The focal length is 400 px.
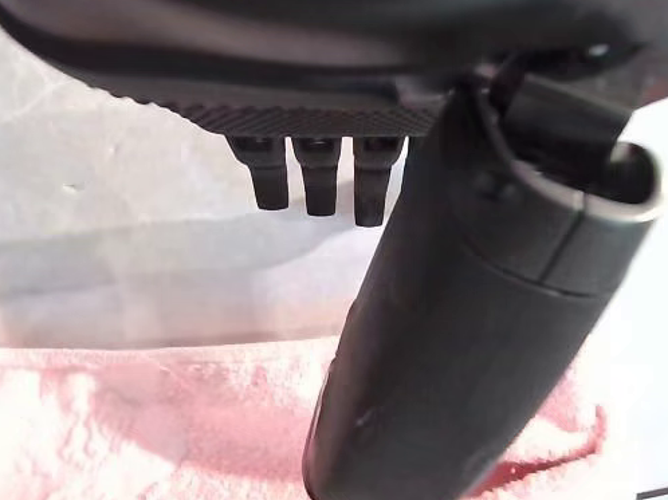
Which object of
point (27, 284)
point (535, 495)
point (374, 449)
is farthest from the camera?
point (27, 284)

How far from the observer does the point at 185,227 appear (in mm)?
229

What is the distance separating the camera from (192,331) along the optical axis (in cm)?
23.9

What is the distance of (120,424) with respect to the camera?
191 mm

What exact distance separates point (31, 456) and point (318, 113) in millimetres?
208

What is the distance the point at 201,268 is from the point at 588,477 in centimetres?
21.7

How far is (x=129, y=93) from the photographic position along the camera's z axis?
6.2cm

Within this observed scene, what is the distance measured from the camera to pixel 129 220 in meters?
0.228

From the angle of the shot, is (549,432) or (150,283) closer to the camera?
(549,432)

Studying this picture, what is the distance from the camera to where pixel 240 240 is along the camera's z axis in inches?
9.12

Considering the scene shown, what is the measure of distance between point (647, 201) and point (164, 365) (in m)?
0.197

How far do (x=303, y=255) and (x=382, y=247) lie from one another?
0.587 ft

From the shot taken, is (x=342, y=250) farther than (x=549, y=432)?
Yes

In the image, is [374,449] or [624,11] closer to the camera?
[624,11]

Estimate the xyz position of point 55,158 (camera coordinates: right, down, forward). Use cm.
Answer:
(-14.6, -4.8, 22.0)

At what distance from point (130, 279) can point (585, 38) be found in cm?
24.1

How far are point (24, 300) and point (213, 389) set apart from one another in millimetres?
128

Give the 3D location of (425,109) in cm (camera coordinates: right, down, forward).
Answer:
(1.4, -2.2, 6.2)

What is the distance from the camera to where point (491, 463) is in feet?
0.205

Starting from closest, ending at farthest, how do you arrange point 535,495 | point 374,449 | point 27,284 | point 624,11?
point 624,11 → point 374,449 → point 535,495 → point 27,284

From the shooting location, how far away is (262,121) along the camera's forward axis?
85mm

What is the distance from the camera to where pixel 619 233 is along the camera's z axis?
41 millimetres

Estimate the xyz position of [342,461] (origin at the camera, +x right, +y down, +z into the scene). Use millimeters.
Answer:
(2, 35, 67)
